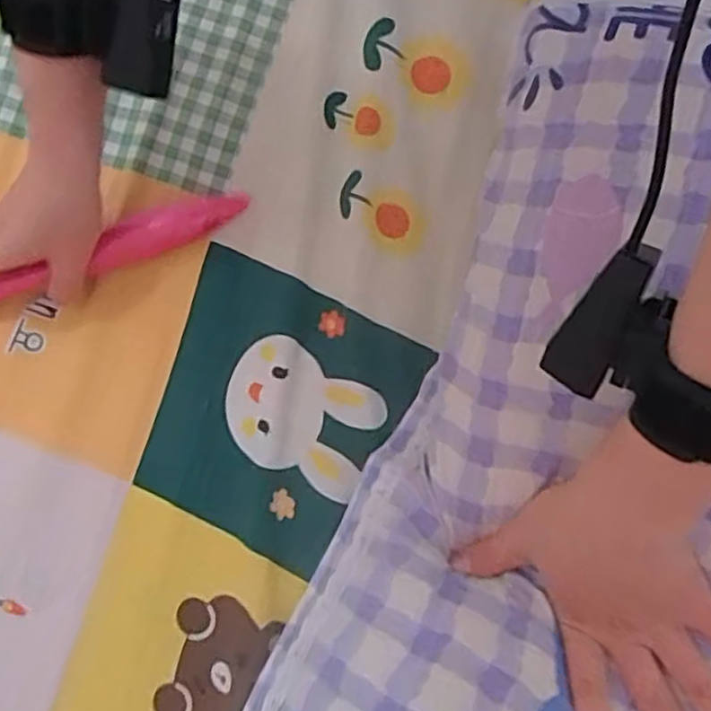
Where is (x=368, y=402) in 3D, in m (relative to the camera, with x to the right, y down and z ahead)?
(0.007, 0.029, 0.469)

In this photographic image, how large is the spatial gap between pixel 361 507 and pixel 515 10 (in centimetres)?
36.7

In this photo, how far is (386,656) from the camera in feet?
1.307

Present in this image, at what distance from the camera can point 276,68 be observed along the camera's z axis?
0.502 metres

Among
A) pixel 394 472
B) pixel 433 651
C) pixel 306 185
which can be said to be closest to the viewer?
pixel 433 651

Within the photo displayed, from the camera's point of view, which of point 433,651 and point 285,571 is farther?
point 285,571

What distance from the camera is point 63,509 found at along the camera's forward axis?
0.461 metres

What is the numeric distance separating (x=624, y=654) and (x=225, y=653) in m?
0.230

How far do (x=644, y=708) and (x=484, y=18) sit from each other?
17.49 inches

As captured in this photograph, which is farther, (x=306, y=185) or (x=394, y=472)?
(x=306, y=185)

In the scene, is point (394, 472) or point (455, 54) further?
point (455, 54)

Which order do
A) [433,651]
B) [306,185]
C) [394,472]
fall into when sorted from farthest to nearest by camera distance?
[306,185] > [394,472] > [433,651]

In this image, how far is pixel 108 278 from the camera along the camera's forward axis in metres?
0.481

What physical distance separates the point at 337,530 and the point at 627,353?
8.70 inches

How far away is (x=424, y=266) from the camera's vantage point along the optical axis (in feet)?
1.585

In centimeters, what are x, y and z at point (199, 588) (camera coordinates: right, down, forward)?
(-10.1, 14.5, 45.7)

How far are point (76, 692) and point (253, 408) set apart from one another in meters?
0.204

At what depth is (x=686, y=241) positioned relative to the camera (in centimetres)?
36.8

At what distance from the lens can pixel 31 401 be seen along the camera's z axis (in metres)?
0.472

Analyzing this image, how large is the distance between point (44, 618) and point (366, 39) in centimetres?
44.6

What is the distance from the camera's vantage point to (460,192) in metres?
0.494

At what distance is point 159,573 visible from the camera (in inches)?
18.09

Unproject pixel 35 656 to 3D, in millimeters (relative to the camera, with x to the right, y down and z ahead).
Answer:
(-202, 186, 449)
